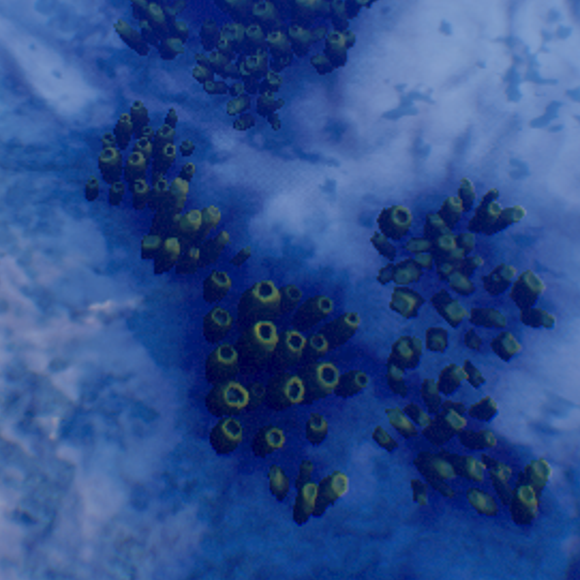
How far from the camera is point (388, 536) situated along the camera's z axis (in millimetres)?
4884

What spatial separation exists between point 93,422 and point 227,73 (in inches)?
120

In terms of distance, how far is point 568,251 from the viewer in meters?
5.38

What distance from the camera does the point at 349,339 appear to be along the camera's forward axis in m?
5.35

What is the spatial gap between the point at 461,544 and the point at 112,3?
5.13 m

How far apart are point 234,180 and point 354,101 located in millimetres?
1235

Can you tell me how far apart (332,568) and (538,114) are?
12.1 ft

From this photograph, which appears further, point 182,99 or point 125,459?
point 182,99

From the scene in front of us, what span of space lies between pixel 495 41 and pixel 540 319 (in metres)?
2.29

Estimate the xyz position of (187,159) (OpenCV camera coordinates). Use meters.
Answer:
(-0.89, -1.14, 5.71)

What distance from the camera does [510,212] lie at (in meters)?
5.13

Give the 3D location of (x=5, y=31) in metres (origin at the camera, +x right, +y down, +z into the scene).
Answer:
(-2.61, -2.36, 5.73)

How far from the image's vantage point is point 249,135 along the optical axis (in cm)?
590

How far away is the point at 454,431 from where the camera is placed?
4.88 metres

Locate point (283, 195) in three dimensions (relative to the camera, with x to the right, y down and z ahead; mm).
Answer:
(-66, -809, 5640)

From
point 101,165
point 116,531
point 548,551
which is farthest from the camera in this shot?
point 101,165

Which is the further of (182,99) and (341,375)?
(182,99)

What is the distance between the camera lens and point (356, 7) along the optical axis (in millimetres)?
5506

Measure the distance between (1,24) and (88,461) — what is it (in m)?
3.92

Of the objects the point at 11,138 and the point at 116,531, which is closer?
the point at 116,531

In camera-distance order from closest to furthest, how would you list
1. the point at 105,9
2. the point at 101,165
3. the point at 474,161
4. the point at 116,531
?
the point at 116,531, the point at 101,165, the point at 474,161, the point at 105,9

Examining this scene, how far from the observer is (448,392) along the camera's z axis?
16.9ft

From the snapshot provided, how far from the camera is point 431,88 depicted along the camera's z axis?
555 cm
